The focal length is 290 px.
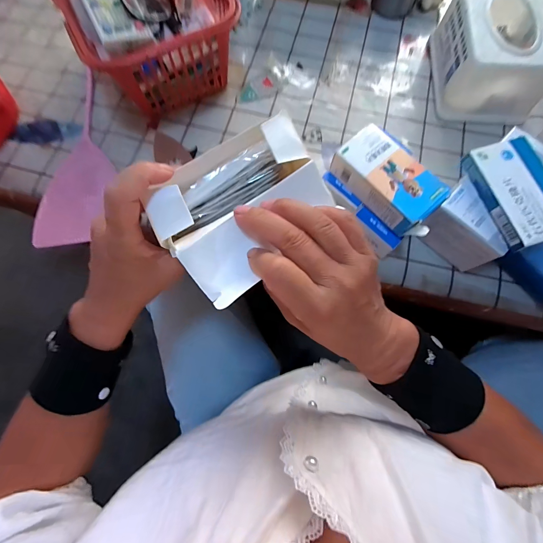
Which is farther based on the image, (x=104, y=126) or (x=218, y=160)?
(x=104, y=126)

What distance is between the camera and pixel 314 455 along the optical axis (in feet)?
0.65

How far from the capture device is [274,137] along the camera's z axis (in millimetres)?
190

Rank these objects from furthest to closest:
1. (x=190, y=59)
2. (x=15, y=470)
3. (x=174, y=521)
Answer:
(x=190, y=59) → (x=15, y=470) → (x=174, y=521)

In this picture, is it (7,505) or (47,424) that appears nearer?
(7,505)

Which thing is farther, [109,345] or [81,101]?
[81,101]

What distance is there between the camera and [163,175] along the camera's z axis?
0.608ft

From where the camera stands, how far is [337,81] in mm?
398

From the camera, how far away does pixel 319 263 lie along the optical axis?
0.17 meters

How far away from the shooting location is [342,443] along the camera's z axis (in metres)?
0.21

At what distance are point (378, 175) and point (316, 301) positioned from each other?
16.9cm

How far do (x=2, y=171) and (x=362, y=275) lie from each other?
1.533ft

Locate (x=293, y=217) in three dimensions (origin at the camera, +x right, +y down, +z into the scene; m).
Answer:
(0.014, -0.034, 0.179)

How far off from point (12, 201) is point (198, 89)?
0.919ft

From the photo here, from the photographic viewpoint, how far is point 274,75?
0.40 m

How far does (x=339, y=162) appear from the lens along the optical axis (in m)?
0.29

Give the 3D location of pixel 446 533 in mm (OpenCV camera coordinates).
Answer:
(90, 133, 155)

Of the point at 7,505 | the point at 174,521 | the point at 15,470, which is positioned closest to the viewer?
the point at 174,521

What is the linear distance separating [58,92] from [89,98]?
0.06 metres

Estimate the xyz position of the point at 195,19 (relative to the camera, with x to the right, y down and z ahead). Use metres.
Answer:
(-0.084, -0.281, 0.312)

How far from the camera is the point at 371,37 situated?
1.371 ft

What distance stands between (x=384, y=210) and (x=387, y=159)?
0.164 feet

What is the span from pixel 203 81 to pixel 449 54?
320 mm
